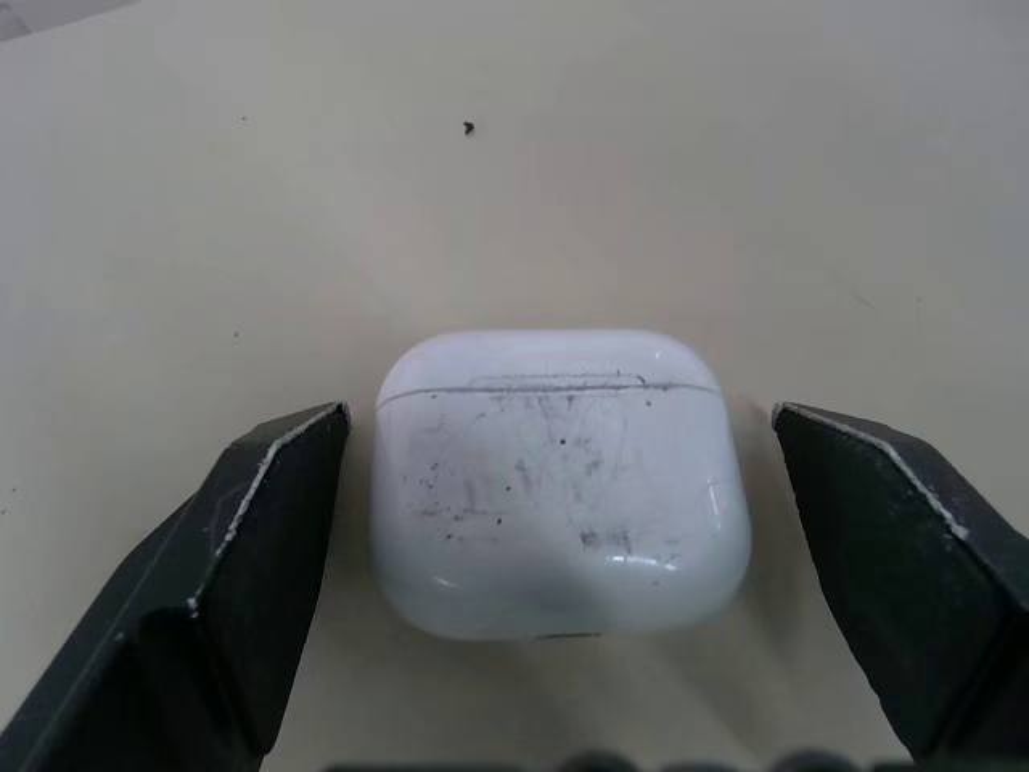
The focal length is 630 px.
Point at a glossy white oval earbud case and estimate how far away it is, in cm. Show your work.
Position in the image: (558, 491)
Endpoints: (373, 492), (739, 473)
Span in pixels = √((739 - 373)² + (492 - 473)²) = 366 px
Physical span ≈ 5.0 cm
Depth = focal length × physical span / span in pixels = 630 × 5.0 / 366 = 8.6 cm
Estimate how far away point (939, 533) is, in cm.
6.3
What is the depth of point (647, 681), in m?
0.089
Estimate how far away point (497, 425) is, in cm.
8.4
